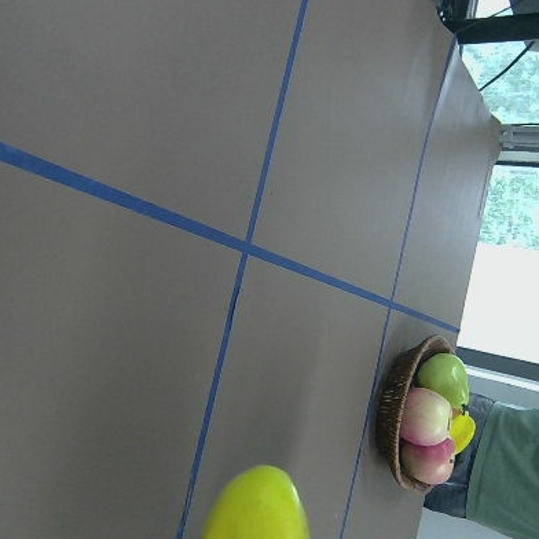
the wicker basket depth value (inches):
35.7
the green fruit seen at (442, 373) aperture needed (inches):
3.1
